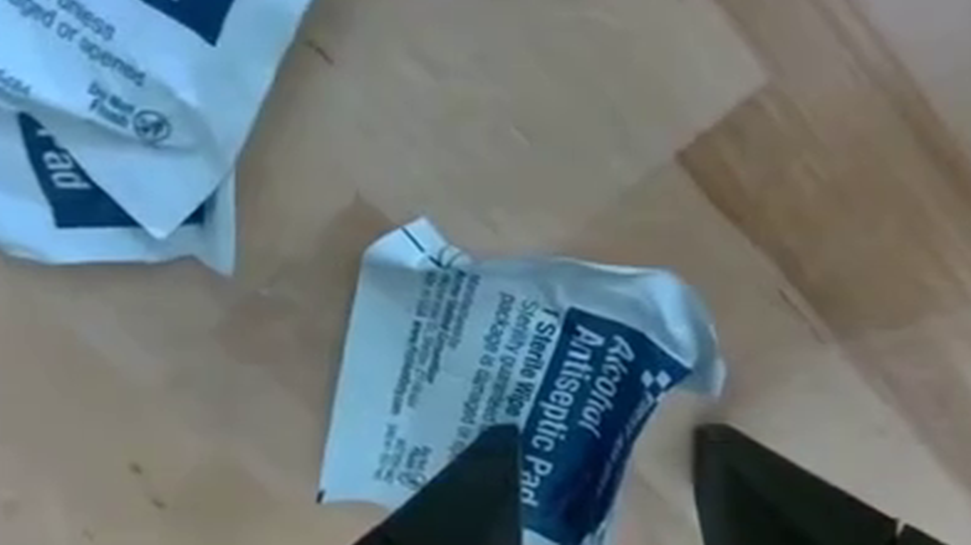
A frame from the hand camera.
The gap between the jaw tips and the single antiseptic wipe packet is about 2 centimetres.
